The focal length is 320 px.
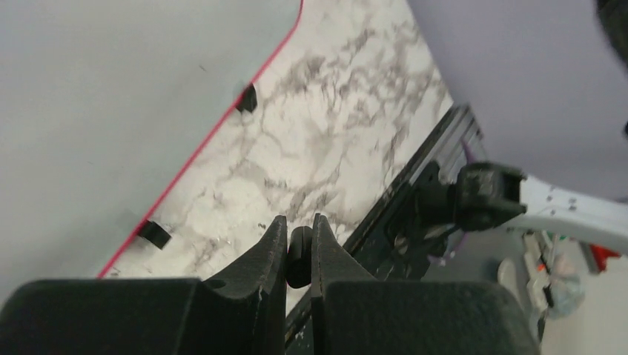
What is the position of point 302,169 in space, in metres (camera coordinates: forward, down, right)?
(0.387, -0.010, -0.013)

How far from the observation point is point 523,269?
0.753 m

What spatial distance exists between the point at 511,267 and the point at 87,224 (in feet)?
2.531

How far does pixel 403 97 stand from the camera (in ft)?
1.822

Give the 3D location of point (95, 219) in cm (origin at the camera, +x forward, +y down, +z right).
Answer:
(19.1, 2.5, -13.1)

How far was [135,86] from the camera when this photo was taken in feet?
0.574

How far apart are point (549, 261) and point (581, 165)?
387 millimetres

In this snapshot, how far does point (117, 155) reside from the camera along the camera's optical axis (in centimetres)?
18.6

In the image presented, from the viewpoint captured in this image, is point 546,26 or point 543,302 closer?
point 546,26

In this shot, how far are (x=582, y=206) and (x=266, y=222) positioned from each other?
39.0 centimetres

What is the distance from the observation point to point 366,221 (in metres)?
0.444

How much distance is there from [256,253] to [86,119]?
118mm

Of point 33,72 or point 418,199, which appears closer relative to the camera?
point 33,72

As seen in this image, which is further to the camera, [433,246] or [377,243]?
[433,246]

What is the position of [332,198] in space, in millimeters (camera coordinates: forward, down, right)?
(410, 27, 24)

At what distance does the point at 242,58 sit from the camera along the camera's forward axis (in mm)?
294

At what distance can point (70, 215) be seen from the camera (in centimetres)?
17.1

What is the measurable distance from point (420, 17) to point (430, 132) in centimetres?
24.2

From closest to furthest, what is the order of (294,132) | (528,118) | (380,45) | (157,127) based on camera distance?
(157,127) → (294,132) → (380,45) → (528,118)

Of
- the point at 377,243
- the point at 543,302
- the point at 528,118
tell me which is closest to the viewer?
the point at 377,243

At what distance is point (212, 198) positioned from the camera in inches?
12.18

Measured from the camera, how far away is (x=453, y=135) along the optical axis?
64.3cm

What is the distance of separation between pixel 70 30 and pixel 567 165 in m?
0.807
